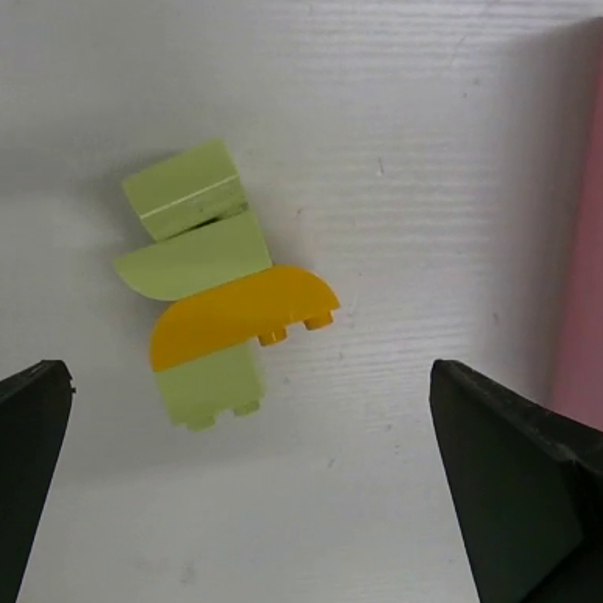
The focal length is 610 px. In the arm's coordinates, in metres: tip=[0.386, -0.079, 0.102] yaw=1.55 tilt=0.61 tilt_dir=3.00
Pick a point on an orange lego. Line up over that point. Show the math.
Orange lego: at (259, 304)
Going straight down, the gripper lands at: (239, 316)
Error right in the image: about 0.006 m
Error up in the image: about 0.003 m
Image right, in the arm's axes = (cos(yaw), sin(yaw)) = (cos(1.55), sin(1.55)) = (0.021, 1.000)
Image up, in the arm's axes = (-sin(yaw), cos(yaw)) = (-1.000, 0.021)
Move = error right * image right + error up * image up = 0.006 * (0.021, 1.000) + 0.003 * (-1.000, 0.021) = (-0.003, 0.006) m
New position = tip + move = (0.386, -0.079) + (-0.003, 0.006) = (0.383, -0.073) m
Length of the move = sqrt((-0.003)^2 + 0.006^2) = 0.007 m
Lined up to begin with (within 0.02 m)? 0.007 < 0.02, so yes
